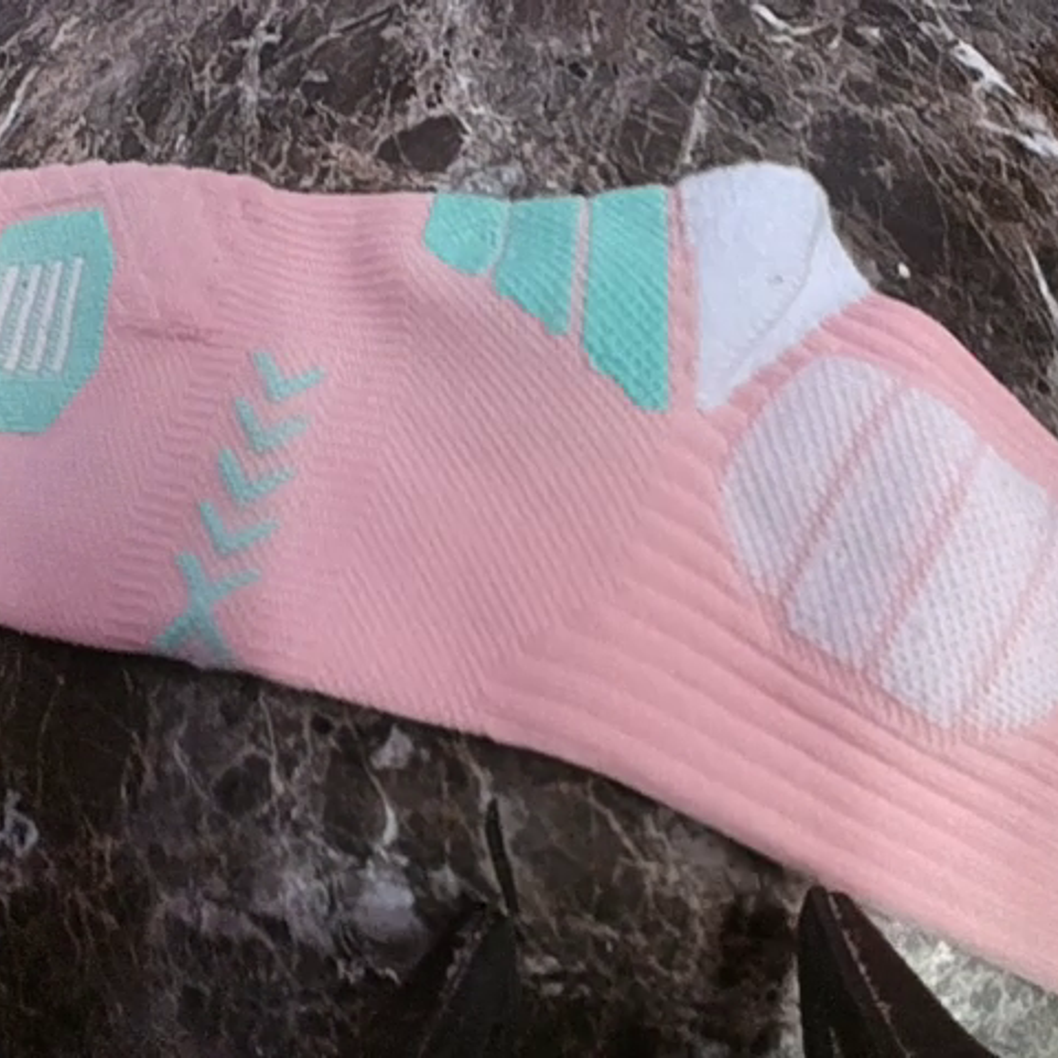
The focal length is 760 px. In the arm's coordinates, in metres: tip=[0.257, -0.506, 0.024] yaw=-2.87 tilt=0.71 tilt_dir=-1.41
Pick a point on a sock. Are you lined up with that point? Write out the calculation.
Sock: at (598, 483)
Going straight down, the gripper lands at: (653, 921)
Offset right in the picture ≈ -0.008 m
Offset up in the picture ≈ 0.061 m
Picture right, in the arm's axes = (cos(yaw), sin(yaw)) = (cos(-2.87), sin(-2.87)) = (-0.963, -0.268)
Picture up, in the arm's axes = (-sin(yaw), cos(yaw)) = (0.268, -0.963)
Move = offset right × picture right + offset up × picture up = -0.008 × (-0.963, -0.268) + 0.061 × (0.268, -0.963) = (0.024, -0.057) m
New position = tip + move = (0.257, -0.506) + (0.024, -0.057) = (0.281, -0.563) m
Length of the move = √(0.024² + (-0.057)²) = 0.062 m
Lined up (within 0.02 m)? 0.062 ≥ 0.02, so no
